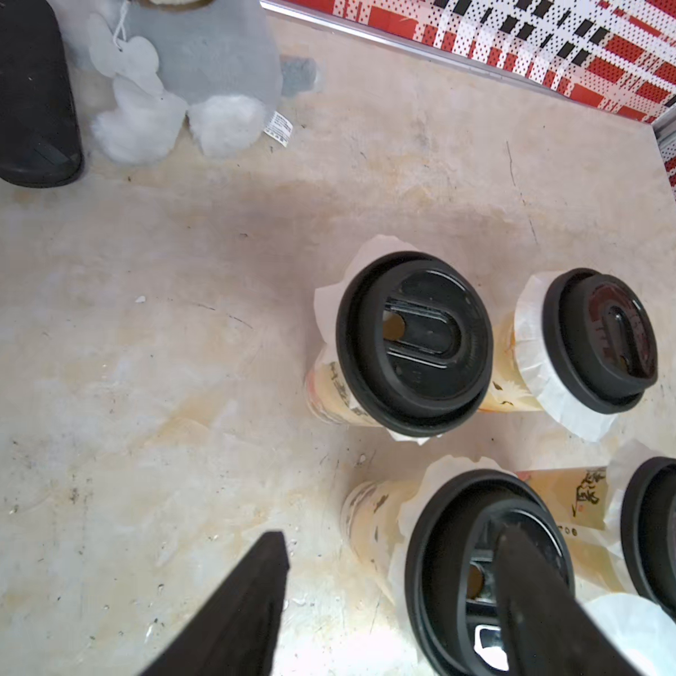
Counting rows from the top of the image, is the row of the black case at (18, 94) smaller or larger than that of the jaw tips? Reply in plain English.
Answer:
The row number is smaller for the black case at (18, 94).
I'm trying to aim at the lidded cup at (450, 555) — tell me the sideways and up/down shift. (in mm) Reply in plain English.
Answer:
That's 26 millimeters right and 62 millimeters down.
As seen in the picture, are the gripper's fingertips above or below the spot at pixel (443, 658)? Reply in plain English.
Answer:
The gripper's fingertips appear above the spot at pixel (443, 658) in the picture.
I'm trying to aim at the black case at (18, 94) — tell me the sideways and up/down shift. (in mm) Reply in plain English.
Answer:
That's 269 millimeters left and 109 millimeters up.
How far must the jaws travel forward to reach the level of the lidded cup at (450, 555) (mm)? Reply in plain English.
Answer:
About 41 millimeters along the axis.
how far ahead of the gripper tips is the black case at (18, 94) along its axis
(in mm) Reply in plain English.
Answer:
That'd be 258 millimeters.
